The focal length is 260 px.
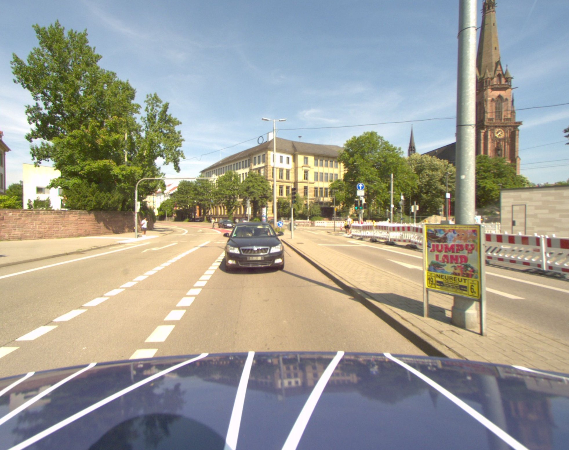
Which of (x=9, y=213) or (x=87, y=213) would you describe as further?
(x=87, y=213)

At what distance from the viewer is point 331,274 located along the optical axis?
7221 millimetres

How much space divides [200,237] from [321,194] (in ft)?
192

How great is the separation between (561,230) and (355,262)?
29.9 ft

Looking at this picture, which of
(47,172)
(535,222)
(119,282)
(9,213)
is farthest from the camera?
(47,172)

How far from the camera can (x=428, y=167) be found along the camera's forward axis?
202 feet

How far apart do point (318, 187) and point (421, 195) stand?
82.6ft

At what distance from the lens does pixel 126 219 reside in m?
26.4

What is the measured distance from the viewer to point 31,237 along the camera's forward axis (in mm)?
17160

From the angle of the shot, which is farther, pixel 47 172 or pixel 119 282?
pixel 47 172

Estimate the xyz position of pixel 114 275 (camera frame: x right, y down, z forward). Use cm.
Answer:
(-531, 157, 761)

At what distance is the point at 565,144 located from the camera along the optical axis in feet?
148

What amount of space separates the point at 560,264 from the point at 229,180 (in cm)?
6679

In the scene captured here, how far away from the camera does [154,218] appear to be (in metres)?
35.9

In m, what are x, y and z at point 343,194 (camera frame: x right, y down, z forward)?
(12.51, -6.94, 61.04)

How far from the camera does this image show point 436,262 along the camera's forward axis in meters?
3.65

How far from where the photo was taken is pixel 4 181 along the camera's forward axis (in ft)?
149

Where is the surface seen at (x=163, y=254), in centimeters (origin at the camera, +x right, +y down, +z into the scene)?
(-602, 144, 1239)

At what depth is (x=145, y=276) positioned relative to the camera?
7.57 metres

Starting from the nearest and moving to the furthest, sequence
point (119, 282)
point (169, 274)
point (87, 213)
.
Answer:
point (119, 282) < point (169, 274) < point (87, 213)

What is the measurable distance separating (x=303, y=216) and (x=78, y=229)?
158 feet

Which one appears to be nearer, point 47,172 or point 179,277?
point 179,277

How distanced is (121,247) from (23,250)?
4.82 metres
